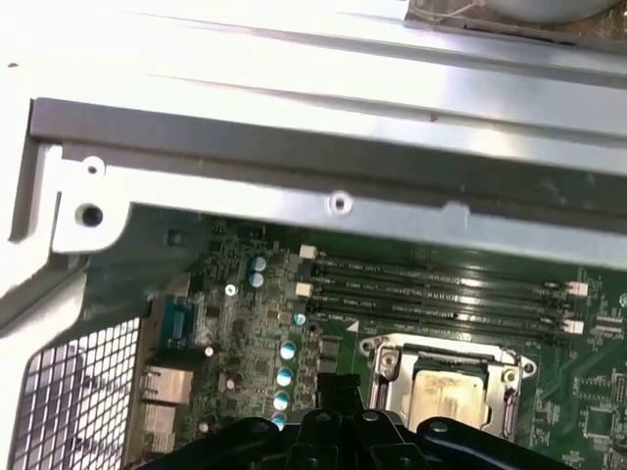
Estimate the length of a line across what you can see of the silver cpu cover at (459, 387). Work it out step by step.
True span ≈ 8.3 cm
Endpoints: (372, 377), (518, 395)
Apparent span = √((518 − 372)² + (395 − 377)²) = 147 px
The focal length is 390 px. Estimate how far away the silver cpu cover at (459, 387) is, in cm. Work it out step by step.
Depth = focal length × true span ÷ apparent span = 390 × 8.3 ÷ 147 = 22.0 cm
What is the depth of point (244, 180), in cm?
7.7
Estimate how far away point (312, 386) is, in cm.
22.1
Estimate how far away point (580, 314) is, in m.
0.206
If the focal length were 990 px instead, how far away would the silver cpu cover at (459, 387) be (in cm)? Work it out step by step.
Depth = focal length × true span ÷ apparent span = 990 × 8.3 ÷ 147 = 55.9 cm
